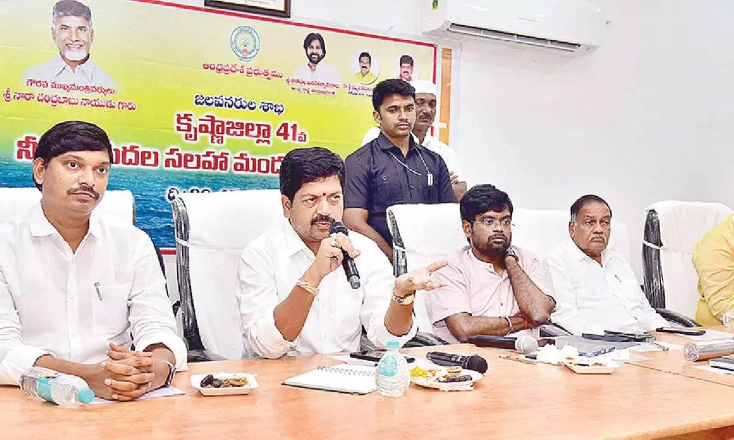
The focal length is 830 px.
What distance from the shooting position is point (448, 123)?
15.2ft

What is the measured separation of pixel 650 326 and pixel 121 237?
2.17m

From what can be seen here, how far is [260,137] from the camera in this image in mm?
4145

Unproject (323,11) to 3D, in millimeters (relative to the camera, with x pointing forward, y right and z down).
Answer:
(4242, -222, -1060)

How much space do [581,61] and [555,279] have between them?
218 cm

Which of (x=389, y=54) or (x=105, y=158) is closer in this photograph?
(x=105, y=158)

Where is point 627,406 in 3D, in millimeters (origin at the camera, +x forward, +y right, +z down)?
(1776, 556, 398)

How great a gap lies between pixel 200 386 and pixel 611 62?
4.15 m

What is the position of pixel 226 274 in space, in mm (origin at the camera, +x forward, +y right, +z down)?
(2822, -477, 183)

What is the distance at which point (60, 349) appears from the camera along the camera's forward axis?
209 centimetres

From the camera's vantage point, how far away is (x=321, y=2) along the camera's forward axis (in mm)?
4238

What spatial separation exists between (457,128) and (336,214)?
93.1 inches

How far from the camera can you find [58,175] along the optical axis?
204 centimetres

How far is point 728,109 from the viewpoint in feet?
18.8

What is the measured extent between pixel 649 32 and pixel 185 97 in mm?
3071

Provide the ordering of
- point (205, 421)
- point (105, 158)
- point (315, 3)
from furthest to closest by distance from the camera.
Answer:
point (315, 3), point (105, 158), point (205, 421)

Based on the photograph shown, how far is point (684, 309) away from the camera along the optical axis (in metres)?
3.94

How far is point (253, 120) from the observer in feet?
13.5

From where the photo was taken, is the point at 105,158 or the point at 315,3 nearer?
the point at 105,158

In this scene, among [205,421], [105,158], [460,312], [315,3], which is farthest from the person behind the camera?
[315,3]

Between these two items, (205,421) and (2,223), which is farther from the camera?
(2,223)

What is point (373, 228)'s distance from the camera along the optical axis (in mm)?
3586

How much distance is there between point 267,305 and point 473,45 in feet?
9.06
